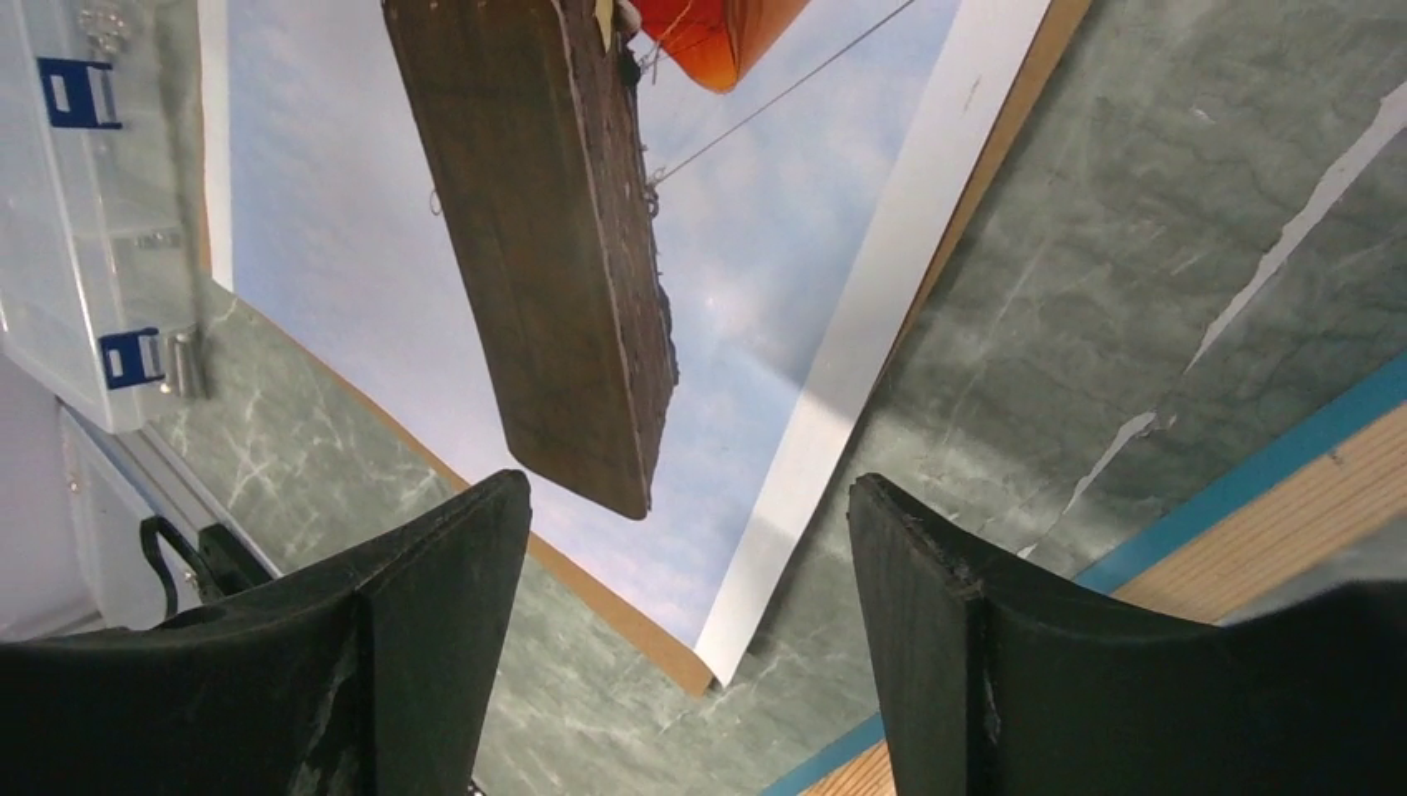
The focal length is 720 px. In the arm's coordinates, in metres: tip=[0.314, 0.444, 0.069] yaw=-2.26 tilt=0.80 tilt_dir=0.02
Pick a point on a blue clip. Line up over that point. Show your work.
Blue clip: pixel (70, 78)
Going straight down, the gripper lands at: (797, 422)
Error right in the picture ≈ -0.313 m
Error up in the picture ≈ 0.100 m
Picture right, in the arm's axes = (cos(yaw), sin(yaw)) = (cos(-2.26), sin(-2.26)) = (-0.636, -0.772)
Picture up, in the arm's axes = (-sin(yaw), cos(yaw)) = (0.772, -0.636)
Move = error right * picture right + error up * picture up = -0.313 * (-0.636, -0.772) + 0.100 * (0.772, -0.636) = (0.276, 0.178) m
Target = tip + move = (0.314, 0.444) + (0.276, 0.178) = (0.590, 0.622) m
Distance to move = sqrt(0.276^2 + 0.178^2) = 0.328 m
Lined up to begin with (within 0.02 m)? 0.328 >= 0.02, so no
